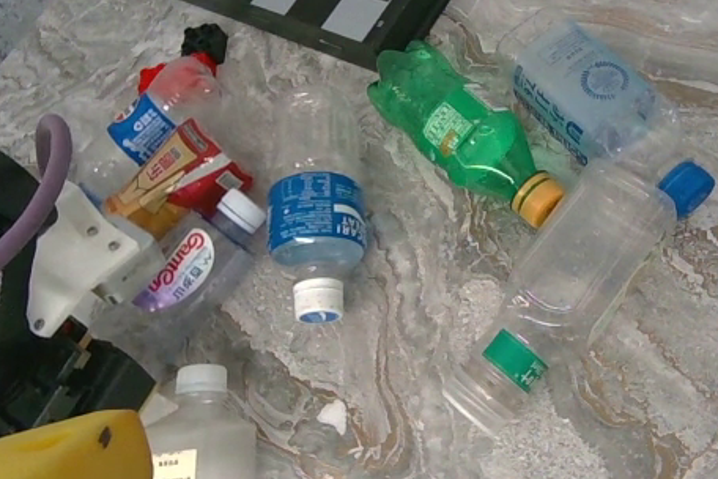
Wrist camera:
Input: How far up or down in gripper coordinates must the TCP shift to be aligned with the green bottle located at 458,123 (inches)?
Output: down by 1.9
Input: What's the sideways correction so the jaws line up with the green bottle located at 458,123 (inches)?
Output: right by 0.4
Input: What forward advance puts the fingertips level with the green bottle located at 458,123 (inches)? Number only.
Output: 11.8
